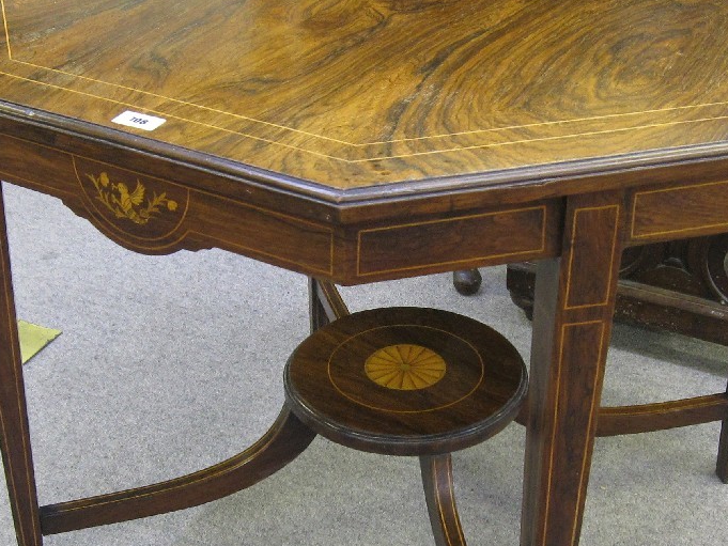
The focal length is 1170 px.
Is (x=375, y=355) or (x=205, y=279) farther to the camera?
(x=205, y=279)

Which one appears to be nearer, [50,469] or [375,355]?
[375,355]

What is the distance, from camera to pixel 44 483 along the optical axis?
1887mm

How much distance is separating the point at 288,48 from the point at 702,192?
1.51 feet

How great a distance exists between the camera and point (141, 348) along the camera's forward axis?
2201 mm

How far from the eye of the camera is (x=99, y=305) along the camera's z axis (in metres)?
2.33

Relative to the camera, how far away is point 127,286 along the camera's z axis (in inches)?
94.0

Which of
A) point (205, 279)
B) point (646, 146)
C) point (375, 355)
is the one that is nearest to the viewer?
point (646, 146)

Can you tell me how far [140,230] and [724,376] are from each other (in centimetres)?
135

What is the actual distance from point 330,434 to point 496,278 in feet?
3.53

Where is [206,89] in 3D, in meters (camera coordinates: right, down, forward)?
(-0.15, -0.18, 1.14)

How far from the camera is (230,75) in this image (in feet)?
3.83

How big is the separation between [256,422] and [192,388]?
154 mm

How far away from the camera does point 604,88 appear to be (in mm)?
1117

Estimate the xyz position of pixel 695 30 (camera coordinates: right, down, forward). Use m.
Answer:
(0.36, -0.26, 1.25)

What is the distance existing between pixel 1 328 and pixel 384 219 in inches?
25.5

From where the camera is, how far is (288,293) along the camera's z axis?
2361 mm

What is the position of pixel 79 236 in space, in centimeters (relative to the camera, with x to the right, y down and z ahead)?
(-62, -8, 257)

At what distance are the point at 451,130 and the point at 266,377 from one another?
115 cm

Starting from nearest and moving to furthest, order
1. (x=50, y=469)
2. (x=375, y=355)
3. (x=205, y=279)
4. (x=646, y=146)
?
(x=646, y=146) → (x=375, y=355) → (x=50, y=469) → (x=205, y=279)

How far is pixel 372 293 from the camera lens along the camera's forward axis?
238 cm

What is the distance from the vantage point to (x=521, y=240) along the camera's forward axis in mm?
1025

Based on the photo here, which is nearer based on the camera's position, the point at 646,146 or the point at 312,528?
the point at 646,146
